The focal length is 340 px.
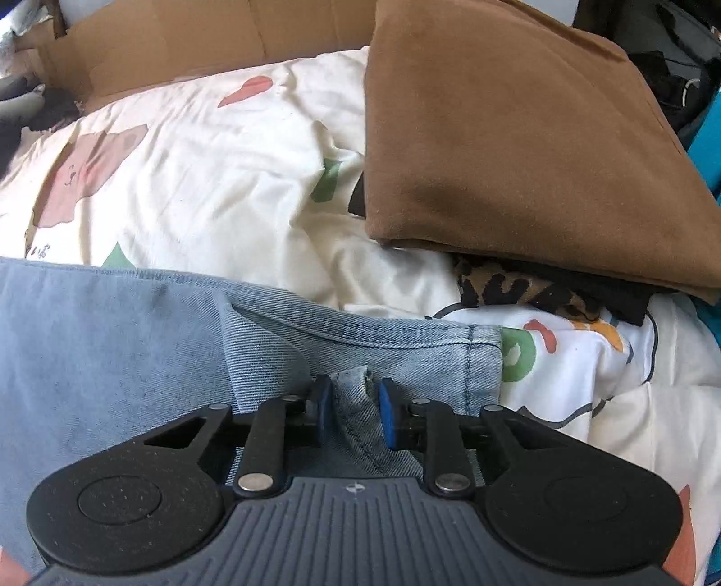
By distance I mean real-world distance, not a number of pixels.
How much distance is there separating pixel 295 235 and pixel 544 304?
14.8 centimetres

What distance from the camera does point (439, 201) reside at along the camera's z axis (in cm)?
15.7

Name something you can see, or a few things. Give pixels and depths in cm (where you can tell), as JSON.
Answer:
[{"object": "cream sheet", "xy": [203, 180], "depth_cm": 24.2}, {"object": "jeans", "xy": [112, 342]}]

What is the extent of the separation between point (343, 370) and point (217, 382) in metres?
0.056

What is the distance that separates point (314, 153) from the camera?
0.223 metres

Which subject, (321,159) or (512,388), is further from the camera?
(321,159)

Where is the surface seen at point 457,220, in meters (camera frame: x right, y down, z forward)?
(0.048, -0.044, 0.159)

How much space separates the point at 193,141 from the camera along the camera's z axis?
281mm

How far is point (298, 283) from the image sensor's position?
0.175 metres

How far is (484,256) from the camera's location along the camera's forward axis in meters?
0.184

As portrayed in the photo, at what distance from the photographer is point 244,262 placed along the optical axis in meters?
0.190

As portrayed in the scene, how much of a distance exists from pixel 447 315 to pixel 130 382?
17.3 centimetres

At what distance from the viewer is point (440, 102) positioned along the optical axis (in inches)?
6.06

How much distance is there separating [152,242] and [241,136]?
0.446 feet

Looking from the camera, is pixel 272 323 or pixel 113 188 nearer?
pixel 272 323

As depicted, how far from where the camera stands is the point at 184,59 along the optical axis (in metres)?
0.406

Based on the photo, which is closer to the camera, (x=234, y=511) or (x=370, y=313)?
(x=234, y=511)

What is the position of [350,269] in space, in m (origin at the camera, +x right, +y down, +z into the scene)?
(-0.007, -0.022, 0.190)
